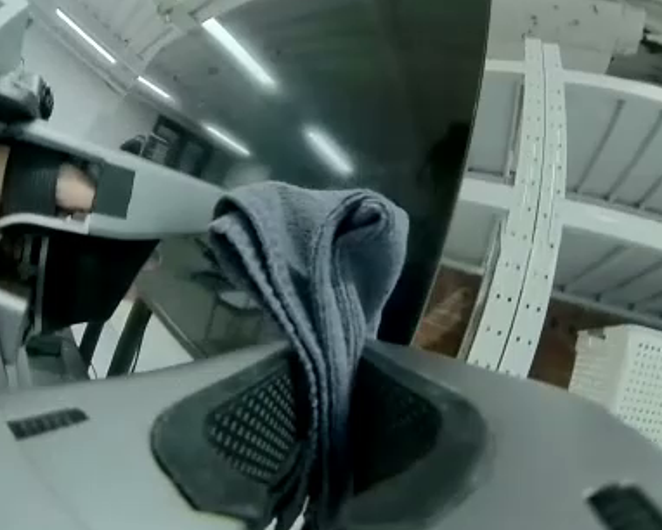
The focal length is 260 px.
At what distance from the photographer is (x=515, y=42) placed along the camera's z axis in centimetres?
84.0

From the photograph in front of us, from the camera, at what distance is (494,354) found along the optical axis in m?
0.417

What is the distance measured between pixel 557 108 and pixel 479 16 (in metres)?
0.473

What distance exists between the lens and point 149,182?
0.092 m

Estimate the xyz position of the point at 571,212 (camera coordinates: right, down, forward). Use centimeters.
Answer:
(47.3, -8.2, 40.2)

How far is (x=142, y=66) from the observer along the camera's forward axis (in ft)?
9.404

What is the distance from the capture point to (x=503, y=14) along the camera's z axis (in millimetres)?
740

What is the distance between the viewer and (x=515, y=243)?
0.435 meters

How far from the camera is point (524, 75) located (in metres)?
0.488

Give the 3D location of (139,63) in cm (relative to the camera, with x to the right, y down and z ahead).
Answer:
(-310.2, -305.2, 278.8)

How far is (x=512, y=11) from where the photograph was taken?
2.301 ft

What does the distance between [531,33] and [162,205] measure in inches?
63.41

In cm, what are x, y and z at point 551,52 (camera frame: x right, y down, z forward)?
(65.3, -57.3, 45.9)

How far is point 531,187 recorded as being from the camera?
1.435 feet
